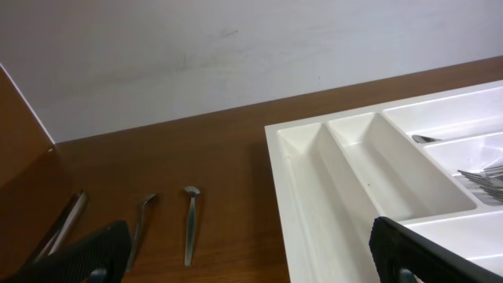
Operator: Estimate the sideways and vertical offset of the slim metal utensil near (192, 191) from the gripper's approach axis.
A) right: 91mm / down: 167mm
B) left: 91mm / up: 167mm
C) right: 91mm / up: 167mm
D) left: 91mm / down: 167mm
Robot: D)
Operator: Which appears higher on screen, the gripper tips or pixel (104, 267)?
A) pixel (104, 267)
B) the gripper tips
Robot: B)
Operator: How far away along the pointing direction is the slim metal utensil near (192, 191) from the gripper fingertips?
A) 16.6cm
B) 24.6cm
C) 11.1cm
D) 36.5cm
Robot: B)
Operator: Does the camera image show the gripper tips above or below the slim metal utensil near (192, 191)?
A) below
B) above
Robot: A)
